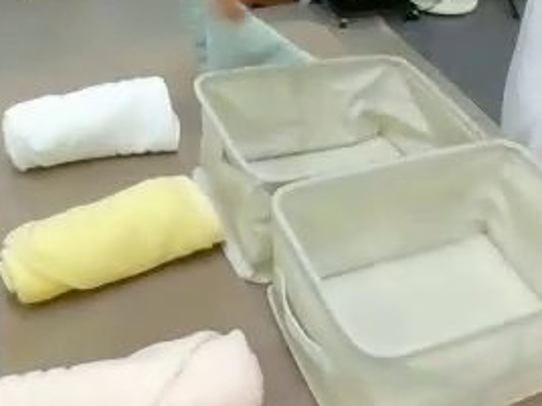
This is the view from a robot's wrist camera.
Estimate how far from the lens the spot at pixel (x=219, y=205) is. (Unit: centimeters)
82 centimeters

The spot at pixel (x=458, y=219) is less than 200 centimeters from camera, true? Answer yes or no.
Yes

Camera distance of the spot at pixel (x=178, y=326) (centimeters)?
72 centimeters

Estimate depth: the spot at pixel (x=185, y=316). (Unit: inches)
29 inches

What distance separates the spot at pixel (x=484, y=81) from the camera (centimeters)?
291 centimeters

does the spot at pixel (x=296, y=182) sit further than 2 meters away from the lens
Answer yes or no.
No

